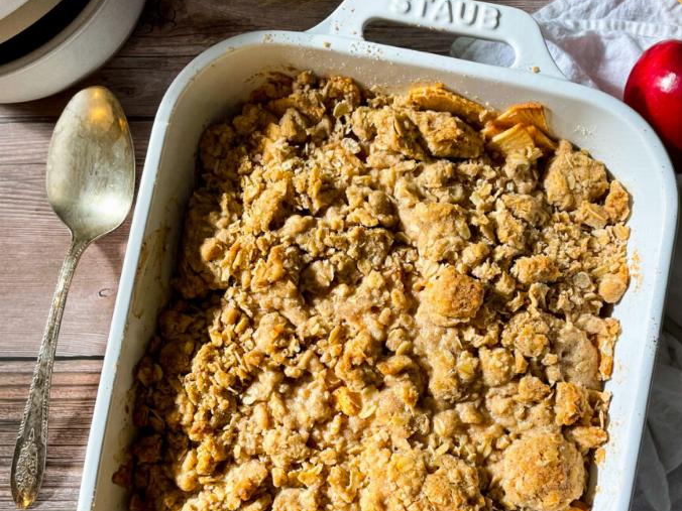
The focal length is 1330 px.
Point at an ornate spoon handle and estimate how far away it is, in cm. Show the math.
Location: (39, 395)
Edges: (19, 506), (74, 240)
Size in pixels = sqrt((74 - 19)^2 + (506 - 240)^2) = 272 px
Real size ≈ 13.3 cm
Depth = focal length * real size / size in pixels = 1330 * 13.3 / 272 = 65.0 cm
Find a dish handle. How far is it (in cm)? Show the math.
Location: (443, 20)
Edges: (342, 2), (546, 42)
Size in pixels = sqrt((546 - 342)^2 + (42 - 2)^2) = 208 px
Real size ≈ 9.4 cm
Depth = focal length * real size / size in pixels = 1330 * 9.4 / 208 = 60.1 cm
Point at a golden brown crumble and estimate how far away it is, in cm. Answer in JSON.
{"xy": [371, 400], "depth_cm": 58.8}
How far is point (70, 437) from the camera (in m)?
0.671
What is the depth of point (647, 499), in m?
0.653
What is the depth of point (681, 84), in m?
0.626
